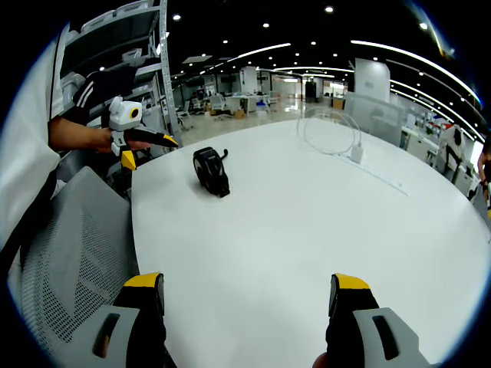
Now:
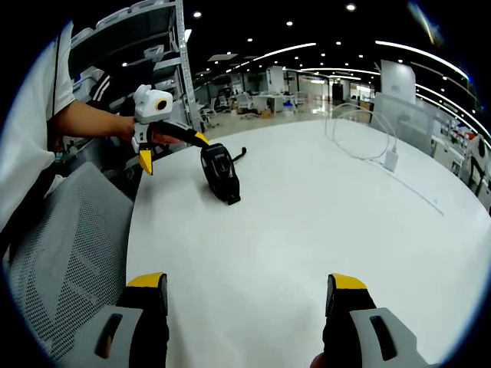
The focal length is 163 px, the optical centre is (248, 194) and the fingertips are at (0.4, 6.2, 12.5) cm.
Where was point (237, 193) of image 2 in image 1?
[227, 187]
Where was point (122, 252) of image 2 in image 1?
[128, 250]
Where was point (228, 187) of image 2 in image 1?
[219, 183]
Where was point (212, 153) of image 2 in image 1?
[204, 156]
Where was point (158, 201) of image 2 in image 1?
[154, 199]
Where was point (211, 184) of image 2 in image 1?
[203, 181]
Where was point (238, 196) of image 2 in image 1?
[228, 190]
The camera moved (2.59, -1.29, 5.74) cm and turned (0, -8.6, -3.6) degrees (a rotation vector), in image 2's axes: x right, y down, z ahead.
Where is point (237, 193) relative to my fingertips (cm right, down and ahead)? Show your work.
Same point in image 1: (227, 187)
Lens distortion: small
With the camera's turn undone = (227, 187) rotated by (0, 8.6, 3.6) degrees = (252, 187)
Parallax in x = 252 − 237 = 15 px
Pixels from centre = 252 − 248 = 4 px
Depth = (focal length × move right − pixels from centre × move ahead) ÷ parallax = (163 × 2.59 − 4 × 5.74) ÷ 15 = (422.17 − 22.96) ÷ 15 = 399.21 ÷ 15 = 26.6 cm
Right of the camera ≈ -1.7 cm
Down from the camera ≈ -0.3 cm
Offset = (right, down, depth) − fingertips = (-1.7, -0.3, 26.6) − (0.4, 6.2, 12.5) = (-2.1, -6.5, 14.1) cm
Between the fingers? no
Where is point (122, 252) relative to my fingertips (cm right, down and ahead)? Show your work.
Same point in image 1: (128, 250)
Lens distortion: too large to triangulate
Estimated depth ≈ 21.7 cm
Right of the camera ≈ -22.9 cm
Down from the camera ≈ 10.5 cm
Offset = (right, down, depth) − fingertips = (-22.9, 10.5, 21.7) − (0.4, 6.2, 12.5) = (-23.3, 4.3, 9.2) cm
Between the fingers? no
